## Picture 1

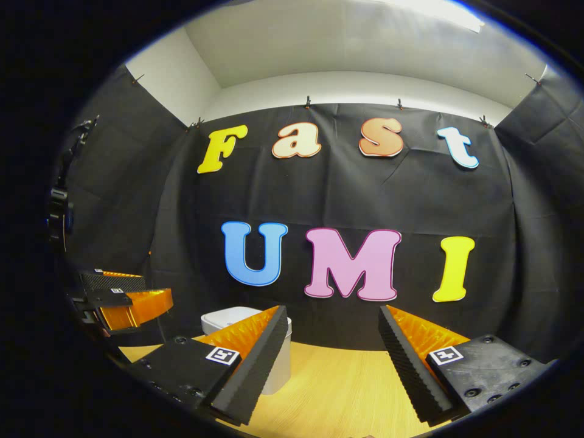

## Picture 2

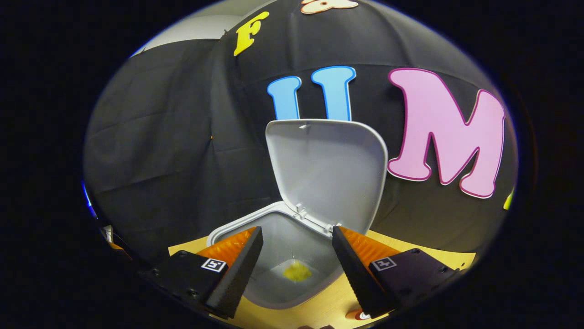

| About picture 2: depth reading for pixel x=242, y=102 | 53.4 cm |
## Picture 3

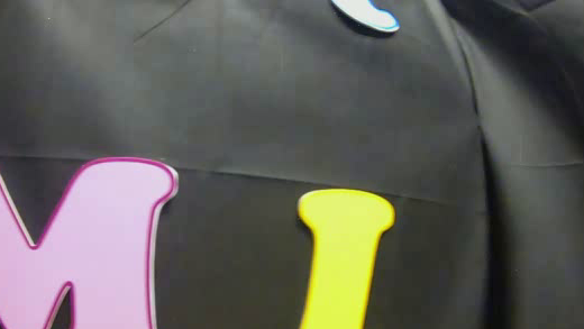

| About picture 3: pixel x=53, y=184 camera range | 34.5 cm |
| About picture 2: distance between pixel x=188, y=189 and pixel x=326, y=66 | 79.2 cm |
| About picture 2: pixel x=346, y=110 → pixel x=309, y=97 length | 11.6 cm |
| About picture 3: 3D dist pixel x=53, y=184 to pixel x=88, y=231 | 7.8 cm |
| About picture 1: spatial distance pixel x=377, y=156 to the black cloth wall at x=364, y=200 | 22.9 cm |
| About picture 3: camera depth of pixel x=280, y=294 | 43.7 cm |
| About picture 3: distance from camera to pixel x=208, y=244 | 40.7 cm |
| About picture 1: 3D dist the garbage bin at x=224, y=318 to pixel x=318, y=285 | 38.1 cm |
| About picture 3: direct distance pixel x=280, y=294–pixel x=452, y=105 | 52.8 cm |
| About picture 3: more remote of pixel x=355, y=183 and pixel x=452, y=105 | pixel x=452, y=105 |
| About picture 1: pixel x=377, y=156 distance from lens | 68.9 cm |
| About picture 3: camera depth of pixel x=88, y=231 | 35.0 cm |
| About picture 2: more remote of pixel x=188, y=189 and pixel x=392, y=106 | pixel x=188, y=189 |
